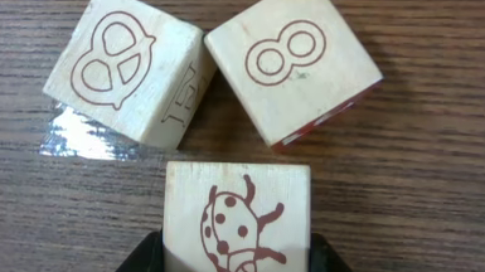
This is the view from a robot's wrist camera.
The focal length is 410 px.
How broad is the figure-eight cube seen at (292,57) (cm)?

Somewhere near 3.0 centimeters.

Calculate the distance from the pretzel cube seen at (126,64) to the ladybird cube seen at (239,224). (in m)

I'd say 0.045 meters.

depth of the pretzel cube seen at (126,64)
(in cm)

Depth: 9.7 centimeters.

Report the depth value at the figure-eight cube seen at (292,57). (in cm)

Depth: 9.3 centimeters.

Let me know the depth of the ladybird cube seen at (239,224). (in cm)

Estimated at 8.3 centimeters.

